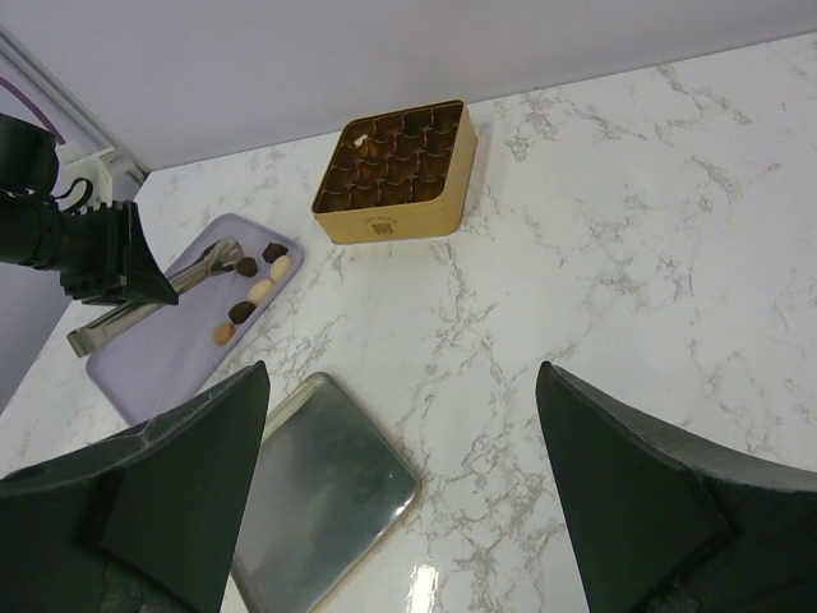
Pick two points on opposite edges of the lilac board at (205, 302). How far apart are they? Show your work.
True span ≈ 31.1 cm
Edge pixels: (115, 406), (270, 230)
Apparent span = √((270 - 115)² + (406 - 230)²) = 235 px
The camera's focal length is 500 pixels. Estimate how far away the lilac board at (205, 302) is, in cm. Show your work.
Distance from the camera = focal length · true span / apparent span = 500 · 31.1 / 235 = 66.2 cm
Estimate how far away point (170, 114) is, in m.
0.869
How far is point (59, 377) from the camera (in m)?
0.726
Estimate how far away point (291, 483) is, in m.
0.488
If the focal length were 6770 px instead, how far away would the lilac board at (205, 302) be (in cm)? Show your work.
Distance from the camera = focal length · true span / apparent span = 6770 · 31.1 / 235 = 895.9 cm
